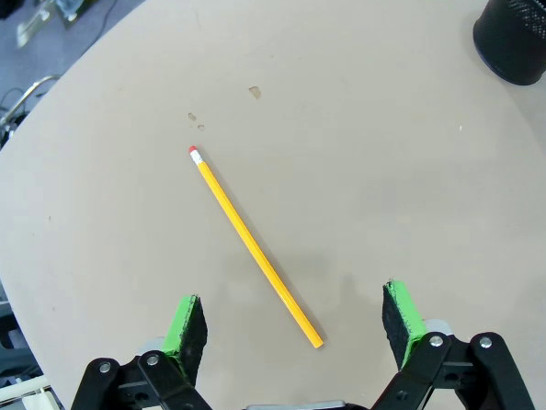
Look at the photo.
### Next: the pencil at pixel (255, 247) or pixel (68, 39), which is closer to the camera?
The pencil at pixel (255, 247).

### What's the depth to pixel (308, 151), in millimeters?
252 mm.

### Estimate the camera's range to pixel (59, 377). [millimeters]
274 mm.

